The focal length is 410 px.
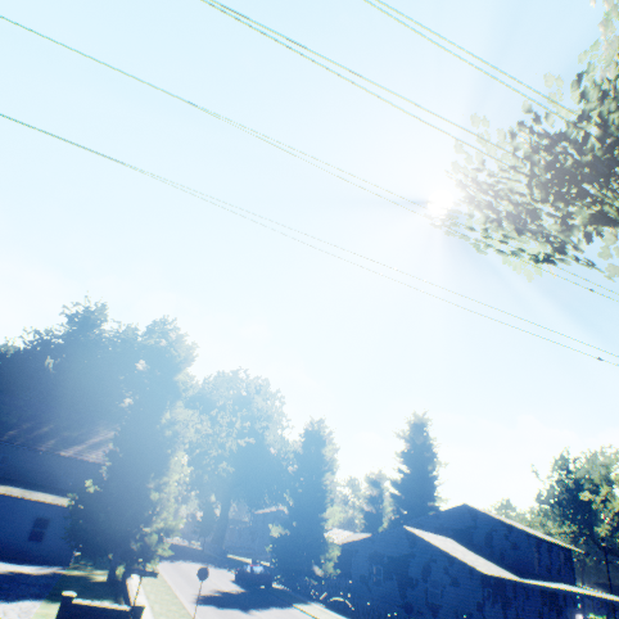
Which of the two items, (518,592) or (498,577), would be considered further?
(518,592)

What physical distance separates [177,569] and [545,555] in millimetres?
32714

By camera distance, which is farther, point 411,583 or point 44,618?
point 411,583

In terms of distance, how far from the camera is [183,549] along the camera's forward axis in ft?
196

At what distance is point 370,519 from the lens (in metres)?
66.9

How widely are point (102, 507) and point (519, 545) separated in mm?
34123

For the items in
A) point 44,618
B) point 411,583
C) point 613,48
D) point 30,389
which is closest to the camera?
point 613,48

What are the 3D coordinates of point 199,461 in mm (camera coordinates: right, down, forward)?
(-10928, 15034, 38669)

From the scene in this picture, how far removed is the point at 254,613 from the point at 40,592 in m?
11.6

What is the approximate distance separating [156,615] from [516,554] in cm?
3182

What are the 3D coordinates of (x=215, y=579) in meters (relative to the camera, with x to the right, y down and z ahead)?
(-8.07, 22.86, 32.74)

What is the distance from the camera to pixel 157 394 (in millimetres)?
26421

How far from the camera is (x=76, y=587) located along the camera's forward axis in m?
19.2

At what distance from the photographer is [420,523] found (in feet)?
140

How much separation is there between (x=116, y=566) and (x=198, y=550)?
4690 centimetres

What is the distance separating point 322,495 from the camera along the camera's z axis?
1511 inches

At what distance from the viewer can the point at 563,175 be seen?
799 cm

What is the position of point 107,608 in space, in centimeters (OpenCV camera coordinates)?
(-732, 1078, 1358)

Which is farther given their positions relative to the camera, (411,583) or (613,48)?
(411,583)

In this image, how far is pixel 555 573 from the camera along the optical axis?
3784cm

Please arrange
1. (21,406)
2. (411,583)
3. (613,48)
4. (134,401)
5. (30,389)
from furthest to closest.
(30,389) > (21,406) > (411,583) > (134,401) > (613,48)

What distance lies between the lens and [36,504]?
25.3 meters

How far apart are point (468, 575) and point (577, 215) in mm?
29329
